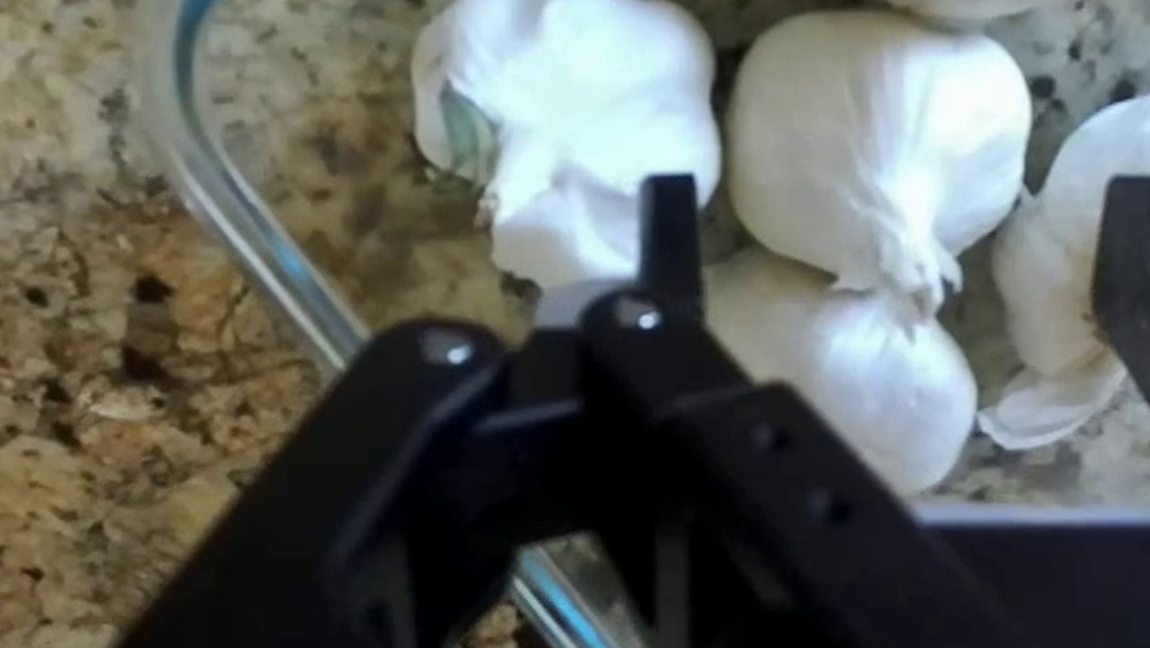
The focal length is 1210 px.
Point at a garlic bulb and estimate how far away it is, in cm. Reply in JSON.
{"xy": [883, 108], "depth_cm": 18.1}
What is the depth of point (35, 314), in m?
0.238
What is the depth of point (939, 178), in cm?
18.3
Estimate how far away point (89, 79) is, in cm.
22.0
